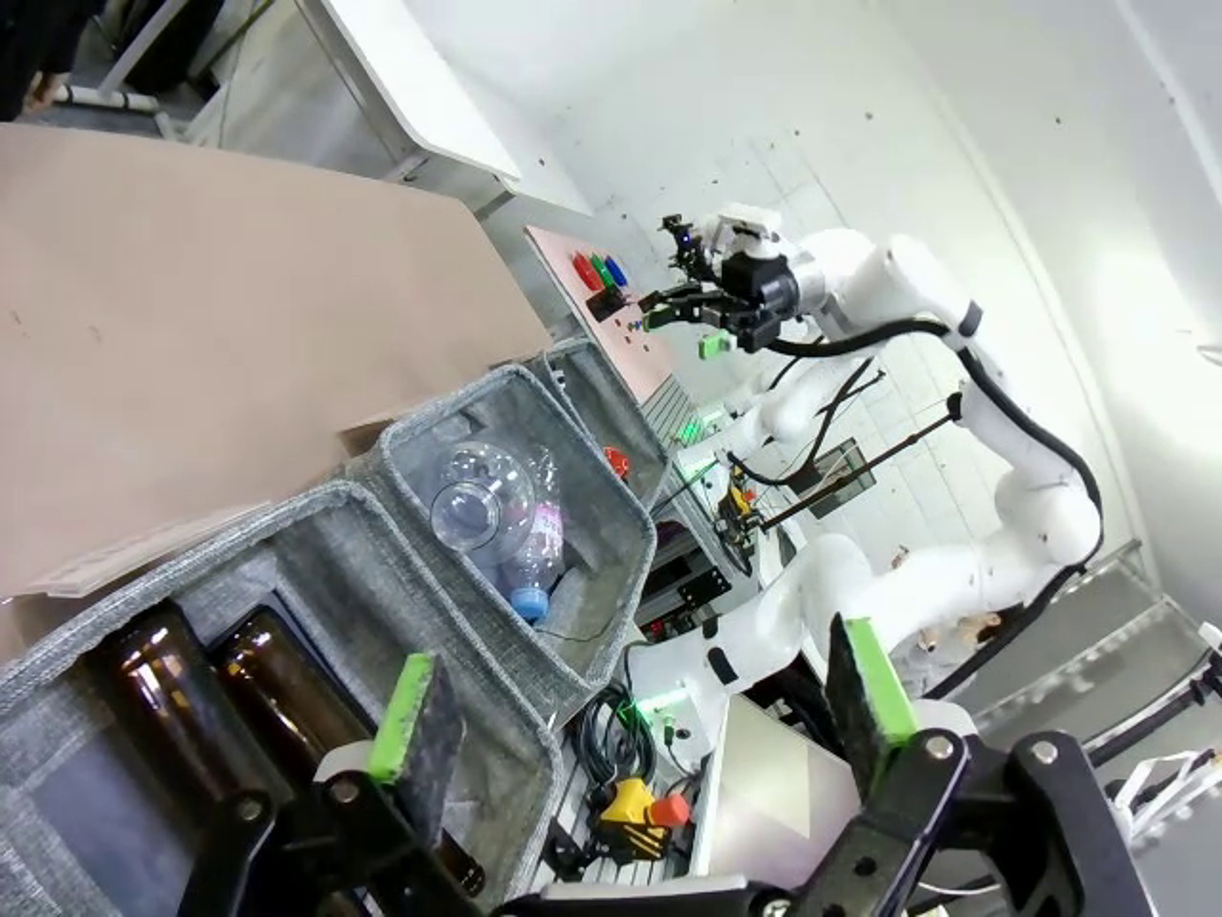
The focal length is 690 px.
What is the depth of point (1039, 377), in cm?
304.5
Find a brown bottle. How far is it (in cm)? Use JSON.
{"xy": [163, 688], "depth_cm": 23.0}
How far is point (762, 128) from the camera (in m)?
3.088
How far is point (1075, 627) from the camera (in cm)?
309.9
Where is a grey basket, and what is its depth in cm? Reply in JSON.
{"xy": [604, 516], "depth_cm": 69.3}
